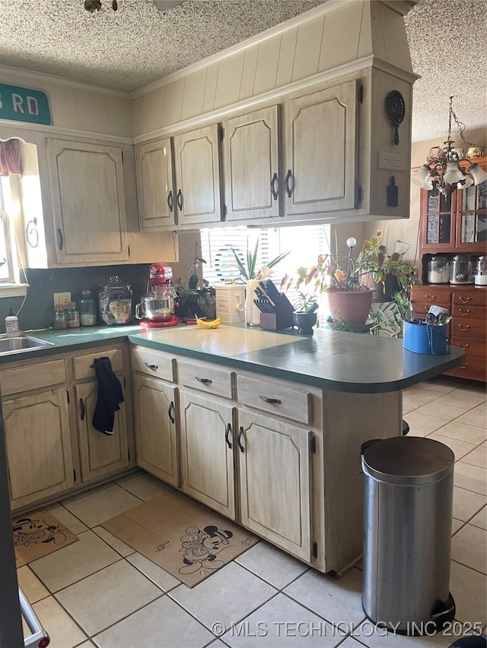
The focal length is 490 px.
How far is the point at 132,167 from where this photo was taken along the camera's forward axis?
3.36 metres

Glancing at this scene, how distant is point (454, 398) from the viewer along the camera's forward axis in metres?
4.45

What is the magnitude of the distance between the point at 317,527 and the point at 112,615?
874 mm

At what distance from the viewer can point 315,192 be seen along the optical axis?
2.37 metres

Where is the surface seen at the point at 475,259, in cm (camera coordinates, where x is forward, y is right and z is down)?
(477, 224, -63)

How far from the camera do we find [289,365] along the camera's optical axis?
210 cm

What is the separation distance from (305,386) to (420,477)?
536mm

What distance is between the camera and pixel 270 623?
1.87 m

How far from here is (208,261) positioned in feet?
13.4

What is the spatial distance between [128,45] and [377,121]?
4.49 ft

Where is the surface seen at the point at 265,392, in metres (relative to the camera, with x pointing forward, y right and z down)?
(2.16, 0.09, 0.30)

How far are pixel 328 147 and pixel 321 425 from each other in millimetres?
1271

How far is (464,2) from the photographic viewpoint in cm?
219

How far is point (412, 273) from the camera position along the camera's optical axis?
4.71 meters

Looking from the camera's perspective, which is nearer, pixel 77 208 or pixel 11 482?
pixel 11 482

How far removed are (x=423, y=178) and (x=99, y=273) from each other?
95.8 inches

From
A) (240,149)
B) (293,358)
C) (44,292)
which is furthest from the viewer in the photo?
(44,292)

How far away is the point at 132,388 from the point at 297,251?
2.85 meters

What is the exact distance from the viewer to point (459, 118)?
168 inches

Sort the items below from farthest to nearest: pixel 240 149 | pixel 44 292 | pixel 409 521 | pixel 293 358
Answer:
pixel 44 292
pixel 240 149
pixel 293 358
pixel 409 521

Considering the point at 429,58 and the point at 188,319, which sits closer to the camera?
the point at 429,58

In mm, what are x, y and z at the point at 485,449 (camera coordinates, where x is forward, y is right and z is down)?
(3355, 1647, 853)

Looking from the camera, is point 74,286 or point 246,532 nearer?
point 246,532
